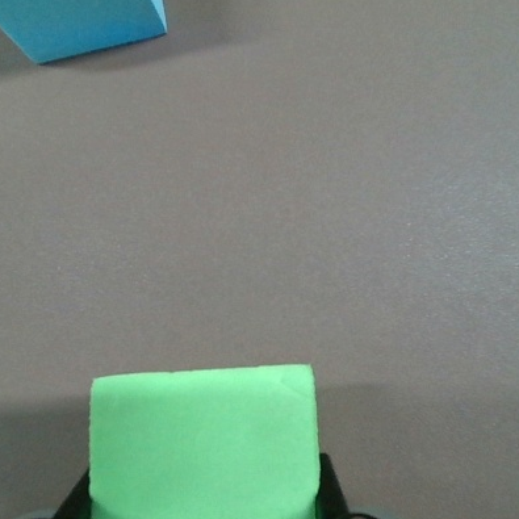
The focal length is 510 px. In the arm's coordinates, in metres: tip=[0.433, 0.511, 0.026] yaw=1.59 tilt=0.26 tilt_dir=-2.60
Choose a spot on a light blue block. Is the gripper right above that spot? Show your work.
Light blue block: pixel (57, 13)
Spot straight below the gripper: (212, 473)
Error right in the image ≈ -0.054 m
Error up in the image ≈ 0.160 m
Image right, in the arm's axes = (cos(yaw), sin(yaw)) = (cos(1.59), sin(1.59)) = (-0.019, 1.000)
Image up, in the arm's axes = (-sin(yaw), cos(yaw)) = (-1.000, -0.019)
Move = error right · image right + error up · image up = -0.054 · (-0.019, 1.000) + 0.160 · (-1.000, -0.019) = (-0.159, -0.057) m
Target = tip + move = (0.433, 0.511) + (-0.159, -0.057) = (0.274, 0.454) m
Distance to move = √((-0.159)² + (-0.057)²) = 0.169 m
Lined up (within 0.02 m)? 0.169 ≥ 0.02, so no
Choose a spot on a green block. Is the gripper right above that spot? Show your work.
Green block: pixel (206, 456)
Spot straight below the gripper: (212, 473)
Error right in the image ≈ 0.006 m
Error up in the image ≈ 0.014 m
Image right, in the arm's axes = (cos(yaw), sin(yaw)) = (cos(1.59), sin(1.59)) = (-0.019, 1.000)
Image up, in the arm's axes = (-sin(yaw), cos(yaw)) = (-1.000, -0.019)
Move = error right · image right + error up · image up = 0.006 · (-0.019, 1.000) + 0.014 · (-1.000, -0.019) = (-0.014, 0.006) m
Target = tip + move = (0.433, 0.511) + (-0.014, 0.006) = (0.419, 0.517) m
Distance to move = √((-0.014)² + 0.006²) = 0.015 m
Lined up (within 0.02 m)? 0.015 < 0.02, so yes
